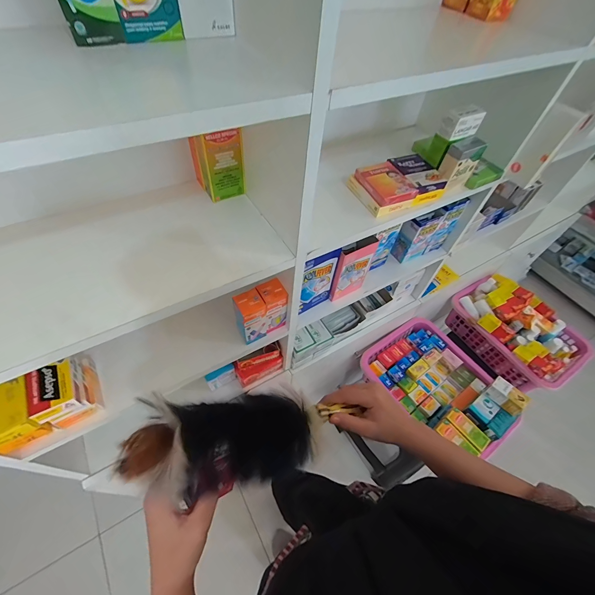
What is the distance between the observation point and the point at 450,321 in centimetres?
115.7

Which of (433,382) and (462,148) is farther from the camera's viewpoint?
(433,382)

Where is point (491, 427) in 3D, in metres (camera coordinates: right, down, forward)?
(0.517, 0.347, 0.799)

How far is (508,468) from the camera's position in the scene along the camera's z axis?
2.025 meters

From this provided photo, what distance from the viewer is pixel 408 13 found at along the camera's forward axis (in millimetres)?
649

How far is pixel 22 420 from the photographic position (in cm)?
40.6

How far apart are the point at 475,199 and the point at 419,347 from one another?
1.625ft

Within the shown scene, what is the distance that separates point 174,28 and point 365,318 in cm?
70.6

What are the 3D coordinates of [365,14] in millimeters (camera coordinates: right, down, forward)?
(172, -711, 751)

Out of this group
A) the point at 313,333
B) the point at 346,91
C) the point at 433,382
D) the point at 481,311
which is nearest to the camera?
the point at 346,91

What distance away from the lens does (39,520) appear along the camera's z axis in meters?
1.174

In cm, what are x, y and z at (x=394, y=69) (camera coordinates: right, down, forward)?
(25.0, -58.5, 76.7)

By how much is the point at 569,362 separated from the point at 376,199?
1007mm

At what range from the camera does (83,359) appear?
1.702 feet

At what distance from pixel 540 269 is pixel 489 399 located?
1.374 meters

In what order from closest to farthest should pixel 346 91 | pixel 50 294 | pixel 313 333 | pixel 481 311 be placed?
pixel 346 91
pixel 50 294
pixel 313 333
pixel 481 311

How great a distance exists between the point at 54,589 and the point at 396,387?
4.711 ft

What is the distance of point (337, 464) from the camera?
1.268 meters

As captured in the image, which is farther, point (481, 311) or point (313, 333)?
point (481, 311)

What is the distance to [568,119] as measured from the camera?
0.557m

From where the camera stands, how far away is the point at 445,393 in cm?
92.1

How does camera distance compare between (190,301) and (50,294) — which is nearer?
(190,301)

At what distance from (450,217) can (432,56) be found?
34.3 cm
